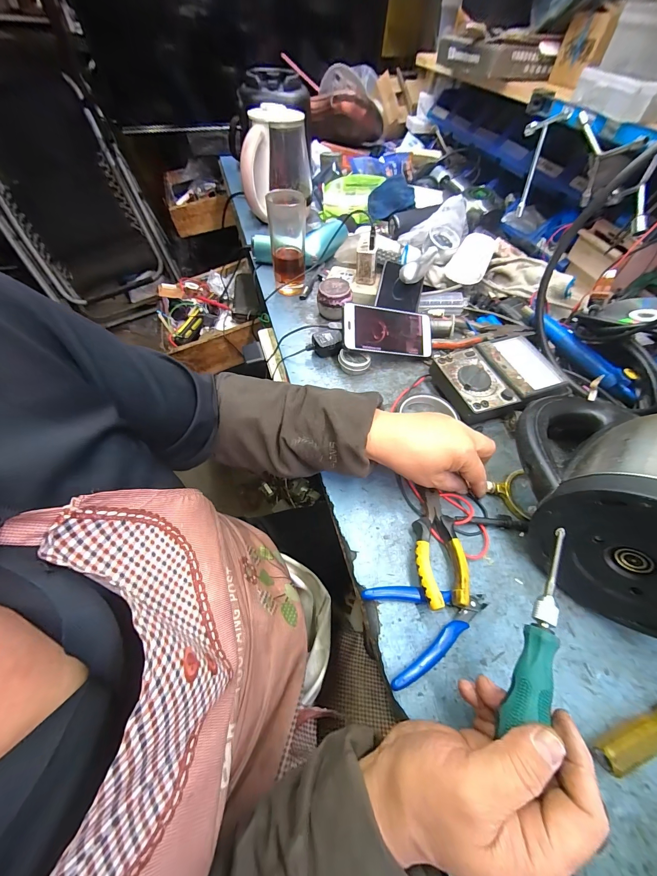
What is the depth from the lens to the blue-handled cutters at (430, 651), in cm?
30.0
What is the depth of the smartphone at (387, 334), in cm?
50.1
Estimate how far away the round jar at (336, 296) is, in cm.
55.3
